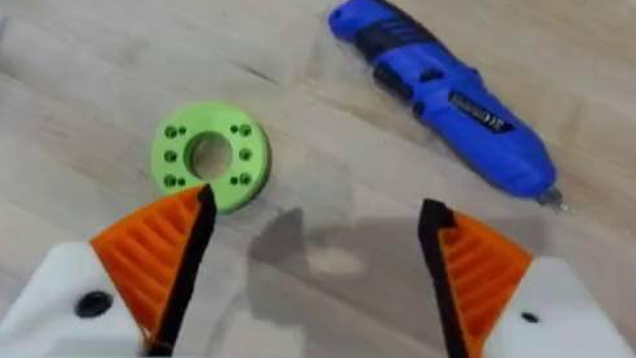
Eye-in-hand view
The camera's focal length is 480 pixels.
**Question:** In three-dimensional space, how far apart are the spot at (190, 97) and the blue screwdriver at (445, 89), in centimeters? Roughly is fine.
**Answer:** 20 cm.

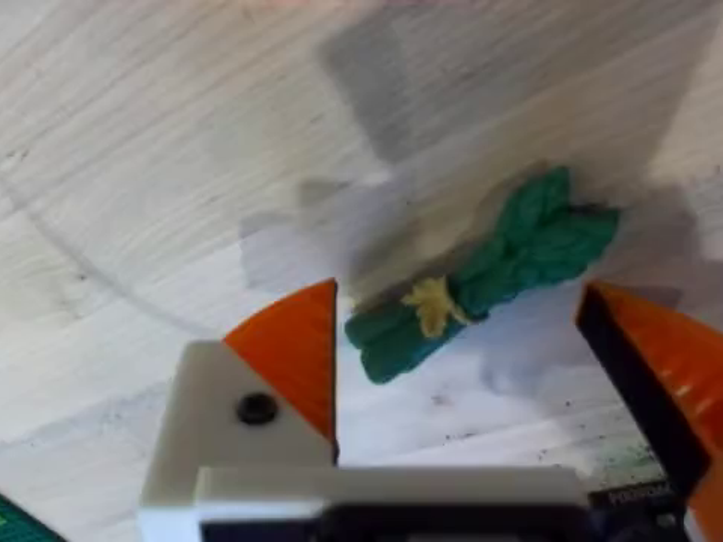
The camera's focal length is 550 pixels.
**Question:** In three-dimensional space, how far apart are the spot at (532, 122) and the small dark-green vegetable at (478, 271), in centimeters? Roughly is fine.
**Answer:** 5 cm.

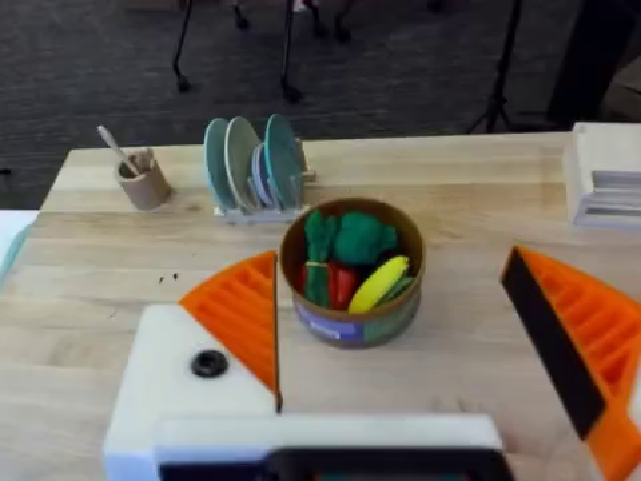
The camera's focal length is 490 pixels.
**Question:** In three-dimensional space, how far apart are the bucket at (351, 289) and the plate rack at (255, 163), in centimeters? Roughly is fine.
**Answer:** 20 cm.

